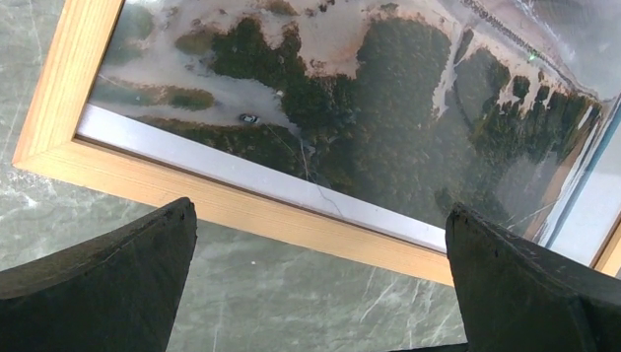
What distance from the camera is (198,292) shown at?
27.3cm

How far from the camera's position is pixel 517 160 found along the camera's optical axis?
0.31 metres

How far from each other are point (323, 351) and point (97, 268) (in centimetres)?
25.6

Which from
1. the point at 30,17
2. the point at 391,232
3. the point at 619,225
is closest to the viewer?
the point at 30,17

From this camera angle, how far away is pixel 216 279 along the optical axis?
0.897 feet

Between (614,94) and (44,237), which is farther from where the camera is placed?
(614,94)

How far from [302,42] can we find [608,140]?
0.26 meters

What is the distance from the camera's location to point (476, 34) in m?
0.27

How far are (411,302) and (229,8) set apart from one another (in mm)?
242

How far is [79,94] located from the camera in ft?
0.69

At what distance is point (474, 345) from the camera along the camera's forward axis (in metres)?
0.12

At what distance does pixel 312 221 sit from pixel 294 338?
9.2 cm

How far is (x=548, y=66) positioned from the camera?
28.9 centimetres

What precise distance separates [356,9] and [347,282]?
181mm

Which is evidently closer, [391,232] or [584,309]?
[584,309]

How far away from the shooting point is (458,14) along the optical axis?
0.26 m

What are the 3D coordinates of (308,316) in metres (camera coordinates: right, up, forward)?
(-0.001, -0.098, 0.302)

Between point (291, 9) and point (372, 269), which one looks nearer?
point (291, 9)

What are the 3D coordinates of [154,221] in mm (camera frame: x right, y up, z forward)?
(-43, -12, 121)

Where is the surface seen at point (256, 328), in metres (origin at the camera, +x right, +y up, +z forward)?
(-0.036, -0.103, 0.294)

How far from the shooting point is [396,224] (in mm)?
295

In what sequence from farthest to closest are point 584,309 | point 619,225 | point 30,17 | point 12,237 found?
point 619,225
point 12,237
point 30,17
point 584,309

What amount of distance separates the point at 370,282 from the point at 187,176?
0.490ft
